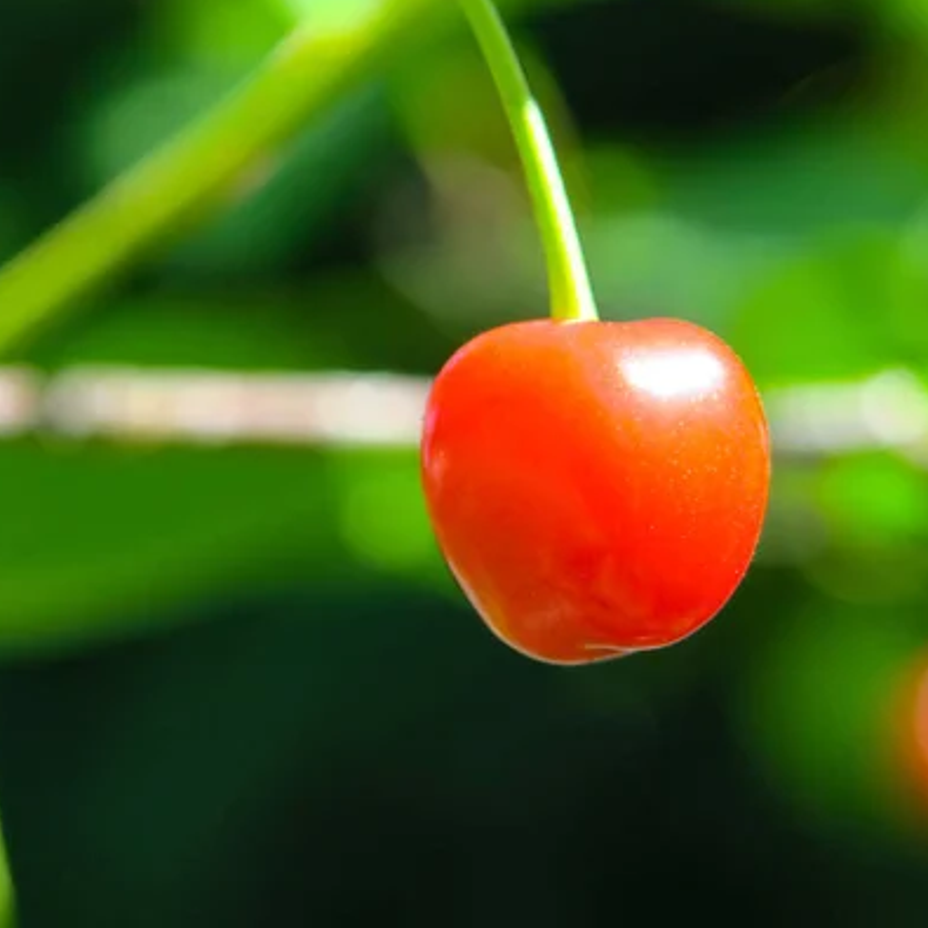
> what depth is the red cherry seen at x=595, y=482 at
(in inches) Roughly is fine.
The depth is 7 inches.
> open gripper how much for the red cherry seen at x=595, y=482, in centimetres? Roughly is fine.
2 centimetres wide.
